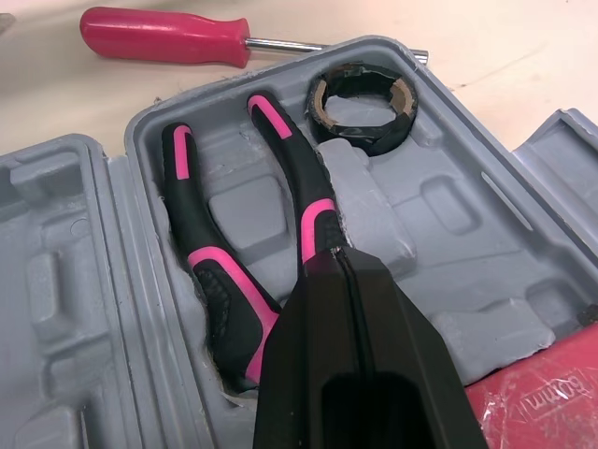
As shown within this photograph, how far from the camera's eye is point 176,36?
175 millimetres

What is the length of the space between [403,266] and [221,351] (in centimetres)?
6.1

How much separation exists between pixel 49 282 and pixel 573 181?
0.568 ft

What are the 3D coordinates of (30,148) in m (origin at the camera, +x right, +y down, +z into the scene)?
(-0.101, -0.028, 0.136)

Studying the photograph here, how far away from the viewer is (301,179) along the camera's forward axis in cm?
12.9

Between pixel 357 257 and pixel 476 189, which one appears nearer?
pixel 357 257

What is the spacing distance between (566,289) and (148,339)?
12.5 cm

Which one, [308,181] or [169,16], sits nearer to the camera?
[308,181]

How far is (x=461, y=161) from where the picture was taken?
0.442 feet

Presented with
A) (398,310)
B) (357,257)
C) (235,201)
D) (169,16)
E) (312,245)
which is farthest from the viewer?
(169,16)

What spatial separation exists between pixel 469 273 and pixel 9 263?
158 mm

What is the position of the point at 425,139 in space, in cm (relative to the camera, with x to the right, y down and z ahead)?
(4.8, -3.3, 14.2)

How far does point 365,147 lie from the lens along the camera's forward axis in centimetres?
14.1

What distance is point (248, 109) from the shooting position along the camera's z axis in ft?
0.505

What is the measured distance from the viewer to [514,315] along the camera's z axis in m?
0.104

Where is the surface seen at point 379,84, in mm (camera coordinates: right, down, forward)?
(33, -59, 156)

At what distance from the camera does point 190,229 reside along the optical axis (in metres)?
0.125

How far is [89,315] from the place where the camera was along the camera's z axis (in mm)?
116

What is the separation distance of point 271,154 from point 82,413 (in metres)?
0.105

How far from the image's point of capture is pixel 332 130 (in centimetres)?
14.2

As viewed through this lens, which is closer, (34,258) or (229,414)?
(229,414)

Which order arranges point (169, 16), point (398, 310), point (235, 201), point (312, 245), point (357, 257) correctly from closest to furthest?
point (398, 310)
point (357, 257)
point (312, 245)
point (235, 201)
point (169, 16)
